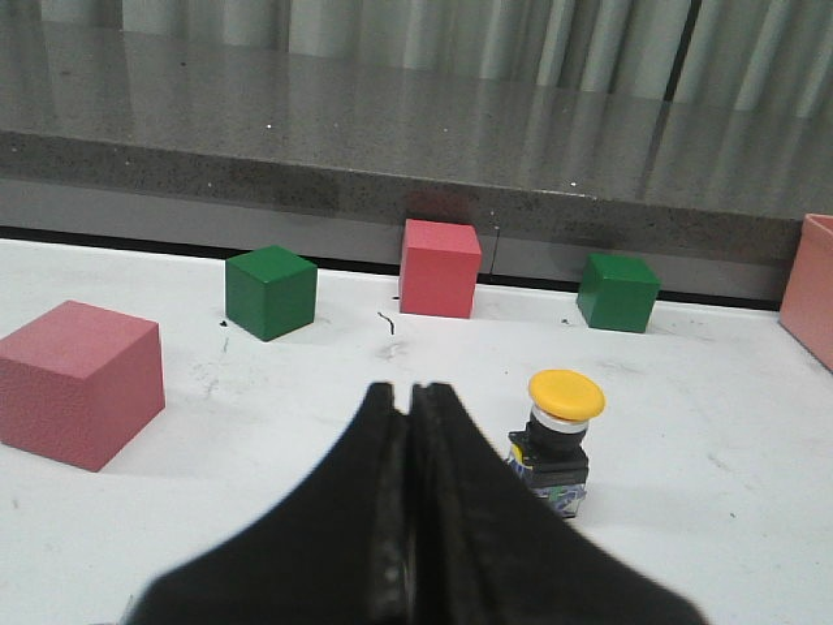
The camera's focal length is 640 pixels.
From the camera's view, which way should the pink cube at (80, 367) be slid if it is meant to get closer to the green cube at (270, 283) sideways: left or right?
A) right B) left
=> A
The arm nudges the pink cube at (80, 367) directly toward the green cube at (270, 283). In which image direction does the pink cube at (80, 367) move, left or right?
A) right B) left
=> A
